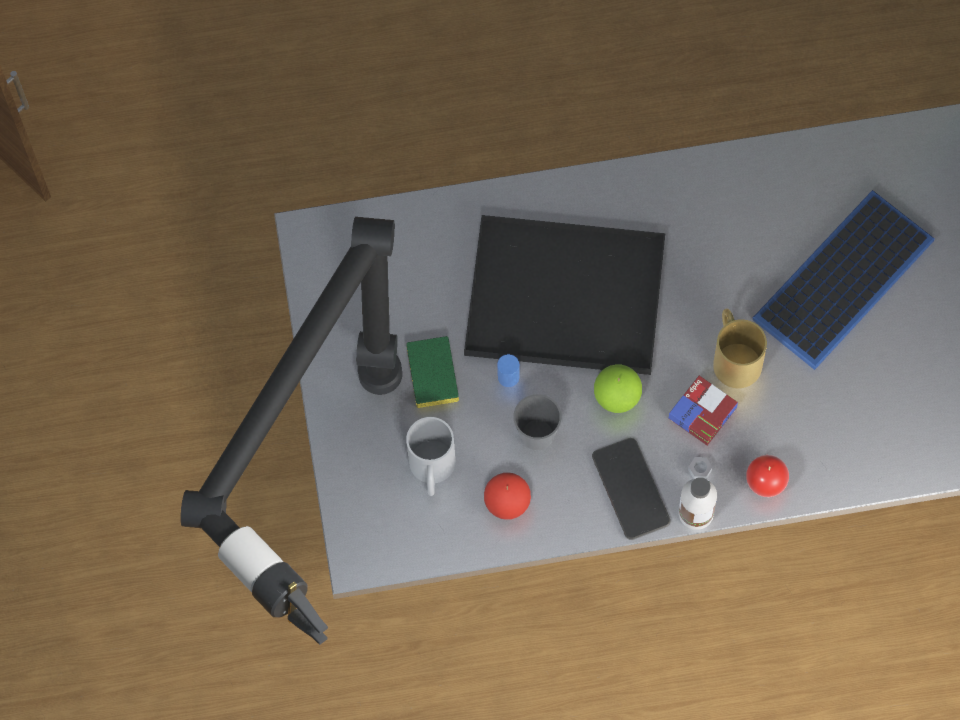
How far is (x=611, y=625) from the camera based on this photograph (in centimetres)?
495.0

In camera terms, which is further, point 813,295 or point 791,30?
point 791,30

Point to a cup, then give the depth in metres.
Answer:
[537, 420], 4.406 metres

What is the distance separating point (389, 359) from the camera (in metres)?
4.317

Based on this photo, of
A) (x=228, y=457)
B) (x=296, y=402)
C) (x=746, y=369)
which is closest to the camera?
(x=228, y=457)

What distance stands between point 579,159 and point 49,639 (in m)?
1.338

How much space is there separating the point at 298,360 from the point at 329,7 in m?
1.513

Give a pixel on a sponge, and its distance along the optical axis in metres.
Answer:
(432, 372), 4.416 metres

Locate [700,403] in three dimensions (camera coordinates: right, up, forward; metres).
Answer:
(0.347, -0.069, 4.386)

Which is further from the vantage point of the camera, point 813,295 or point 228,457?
point 813,295

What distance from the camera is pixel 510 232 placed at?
4.526 metres

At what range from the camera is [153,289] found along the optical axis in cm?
520.2

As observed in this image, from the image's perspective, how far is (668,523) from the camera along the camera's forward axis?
14.223ft

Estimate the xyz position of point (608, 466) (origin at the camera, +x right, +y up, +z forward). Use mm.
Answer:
(202, -167, 4371)

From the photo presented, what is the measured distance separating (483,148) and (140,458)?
2.892ft

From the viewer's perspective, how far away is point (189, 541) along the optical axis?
502.1 centimetres

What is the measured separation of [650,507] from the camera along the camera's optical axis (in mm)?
4345

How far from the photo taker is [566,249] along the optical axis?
4.513 meters

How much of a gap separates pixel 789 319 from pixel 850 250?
0.513ft
